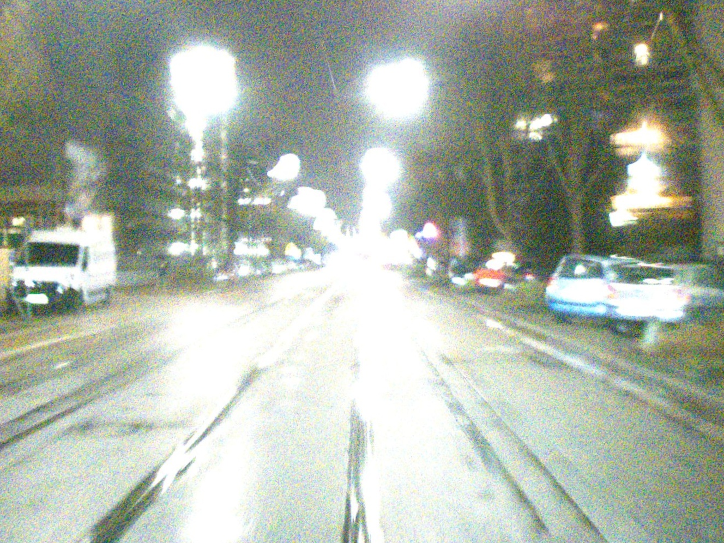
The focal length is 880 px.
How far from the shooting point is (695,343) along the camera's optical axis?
1344cm

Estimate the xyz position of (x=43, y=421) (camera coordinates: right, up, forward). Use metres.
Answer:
(-3.12, -1.40, 8.75)

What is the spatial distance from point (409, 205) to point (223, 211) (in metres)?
14.4

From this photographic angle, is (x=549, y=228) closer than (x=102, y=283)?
No

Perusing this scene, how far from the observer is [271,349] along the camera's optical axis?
49.0ft

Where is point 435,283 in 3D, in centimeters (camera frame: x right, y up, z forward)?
(466, -75, 5543)

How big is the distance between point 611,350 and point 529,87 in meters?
14.7

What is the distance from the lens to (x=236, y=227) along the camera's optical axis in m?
66.4

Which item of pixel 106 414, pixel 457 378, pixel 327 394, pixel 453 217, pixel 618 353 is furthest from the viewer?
pixel 453 217

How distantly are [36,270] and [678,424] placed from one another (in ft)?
66.4

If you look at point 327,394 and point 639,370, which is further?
point 639,370

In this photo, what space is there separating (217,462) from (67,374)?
568 centimetres

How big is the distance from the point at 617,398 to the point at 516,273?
21.2 metres

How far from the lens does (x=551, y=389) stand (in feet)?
33.8

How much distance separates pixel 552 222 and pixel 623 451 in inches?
1609

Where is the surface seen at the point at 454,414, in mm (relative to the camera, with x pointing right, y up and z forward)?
(921, -1342, 8703)

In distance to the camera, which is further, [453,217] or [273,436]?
[453,217]

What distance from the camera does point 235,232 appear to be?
66.3 metres

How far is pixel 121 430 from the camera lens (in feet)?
26.1

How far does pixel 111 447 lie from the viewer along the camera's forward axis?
756 cm

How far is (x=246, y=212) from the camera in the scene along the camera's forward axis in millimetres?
66233

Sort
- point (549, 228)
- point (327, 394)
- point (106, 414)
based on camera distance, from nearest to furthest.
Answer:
point (106, 414)
point (327, 394)
point (549, 228)

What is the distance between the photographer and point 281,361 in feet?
42.8
